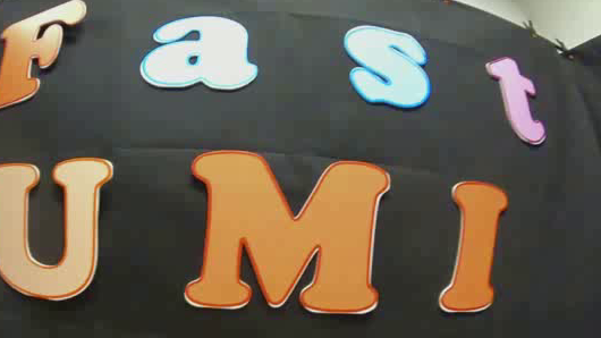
The distance between the lens and the spot at pixel (7, 169) is 55.4cm.
From the lens, the spot at pixel (5, 171) is about 55.1cm away.
Out of the spot at pixel (155, 26) and the spot at pixel (191, 276), the one further from the camera is the spot at pixel (155, 26).
The distance from the camera to the spot at pixel (339, 168) comes out to 67.5cm.
The spot at pixel (239, 145) appears at a camera distance of 64.6cm.
